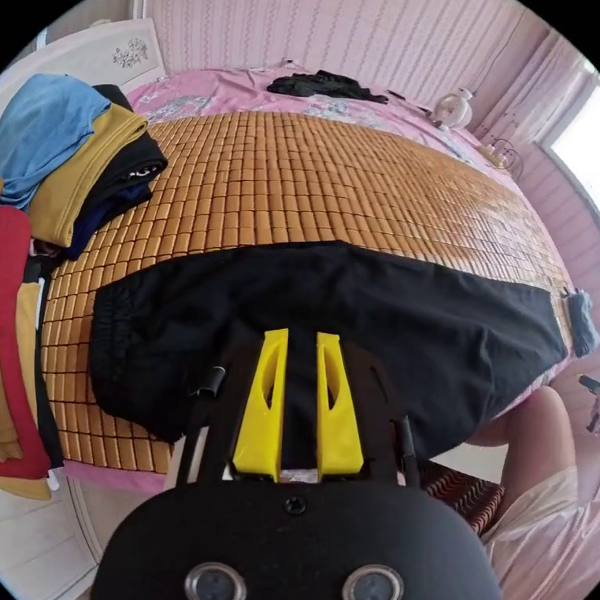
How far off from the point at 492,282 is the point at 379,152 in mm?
515

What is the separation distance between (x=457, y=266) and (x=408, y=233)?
0.140 metres

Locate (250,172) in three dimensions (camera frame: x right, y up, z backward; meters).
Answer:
(-0.113, 0.295, -0.464)

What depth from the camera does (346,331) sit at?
0.311 metres

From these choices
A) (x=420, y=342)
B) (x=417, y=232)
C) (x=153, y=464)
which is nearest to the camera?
(x=153, y=464)

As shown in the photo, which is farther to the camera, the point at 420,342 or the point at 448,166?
the point at 448,166

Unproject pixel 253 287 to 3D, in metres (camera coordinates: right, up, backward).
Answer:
(-0.068, 0.020, -0.321)

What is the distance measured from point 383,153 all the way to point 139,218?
2.332ft

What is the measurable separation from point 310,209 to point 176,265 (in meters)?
0.270

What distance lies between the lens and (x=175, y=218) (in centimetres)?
38.3

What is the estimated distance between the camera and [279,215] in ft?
1.342

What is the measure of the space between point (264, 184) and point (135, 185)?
0.273 metres

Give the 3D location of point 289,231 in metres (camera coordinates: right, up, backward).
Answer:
(-0.019, 0.124, -0.394)

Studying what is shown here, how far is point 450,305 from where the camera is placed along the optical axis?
1.192 feet

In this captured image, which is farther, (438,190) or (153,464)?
(438,190)

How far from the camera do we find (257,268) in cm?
33.5

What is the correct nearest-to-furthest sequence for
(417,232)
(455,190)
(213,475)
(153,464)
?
(213,475), (153,464), (417,232), (455,190)

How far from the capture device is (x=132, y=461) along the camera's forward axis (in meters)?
0.196

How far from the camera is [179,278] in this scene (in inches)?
12.43

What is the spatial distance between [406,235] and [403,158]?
408 mm

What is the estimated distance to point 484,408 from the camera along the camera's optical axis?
0.923ft

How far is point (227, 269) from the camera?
1.073 feet

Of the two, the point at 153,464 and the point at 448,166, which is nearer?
the point at 153,464
